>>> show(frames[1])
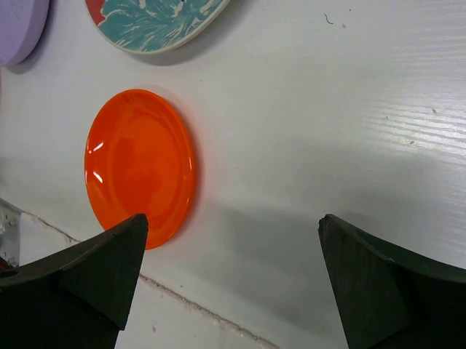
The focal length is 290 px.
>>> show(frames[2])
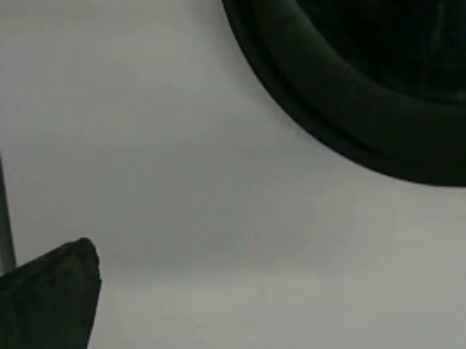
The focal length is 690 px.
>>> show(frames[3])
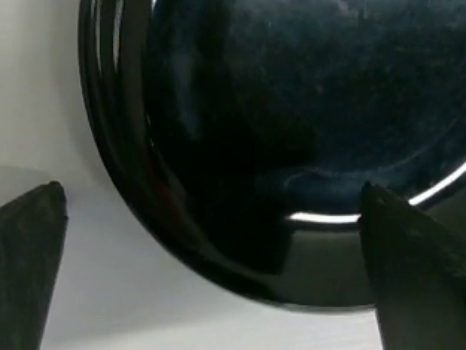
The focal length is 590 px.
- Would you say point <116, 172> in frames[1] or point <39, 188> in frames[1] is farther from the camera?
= point <39, 188> in frames[1]
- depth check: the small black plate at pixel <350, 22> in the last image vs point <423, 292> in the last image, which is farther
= small black plate at pixel <350, 22> in the last image
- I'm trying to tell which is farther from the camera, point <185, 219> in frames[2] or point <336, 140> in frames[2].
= point <185, 219> in frames[2]
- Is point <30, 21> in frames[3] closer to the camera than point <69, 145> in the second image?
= yes
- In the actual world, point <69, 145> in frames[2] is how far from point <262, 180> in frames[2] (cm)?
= 6.7
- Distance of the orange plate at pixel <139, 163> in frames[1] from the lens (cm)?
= 27.7
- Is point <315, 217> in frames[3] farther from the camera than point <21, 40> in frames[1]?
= no
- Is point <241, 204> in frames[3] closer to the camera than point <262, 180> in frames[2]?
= yes
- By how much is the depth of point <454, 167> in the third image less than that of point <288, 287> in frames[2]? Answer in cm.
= 7.9
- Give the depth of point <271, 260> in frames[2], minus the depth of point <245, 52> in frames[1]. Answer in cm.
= 3.3
